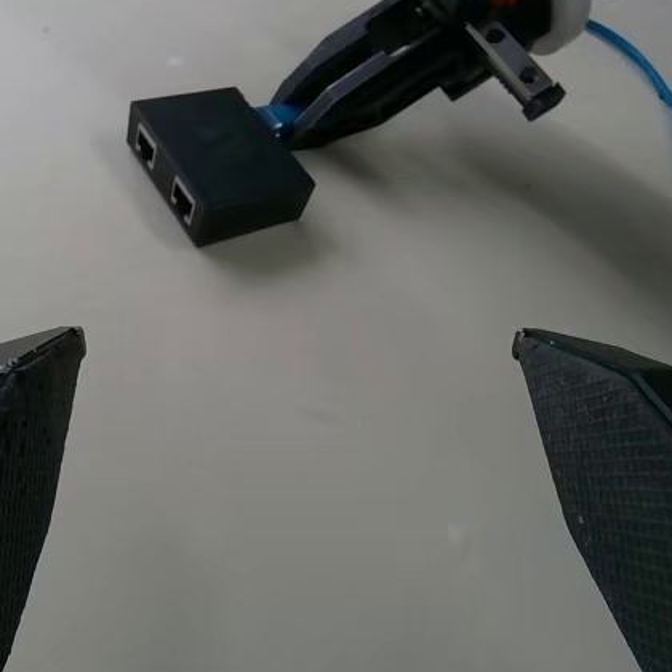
Test: the small black box width greater than 2.5 centimeters? Answer in JSON.
Answer: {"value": true}
